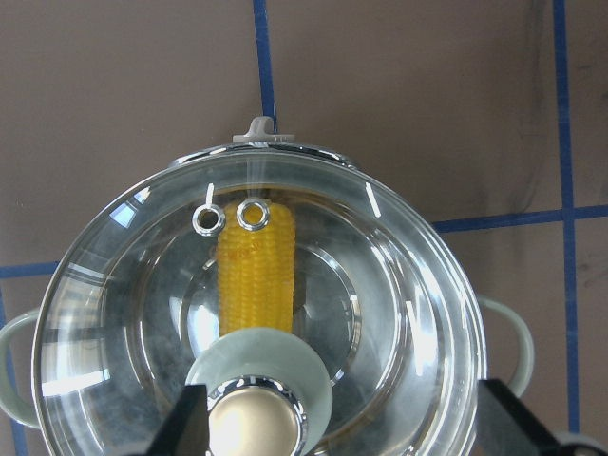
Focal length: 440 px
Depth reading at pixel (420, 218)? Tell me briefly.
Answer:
Its depth is about 23 centimetres.
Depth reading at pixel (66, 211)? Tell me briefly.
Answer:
Its depth is about 35 centimetres.
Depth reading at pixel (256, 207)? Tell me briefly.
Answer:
Its depth is about 26 centimetres.
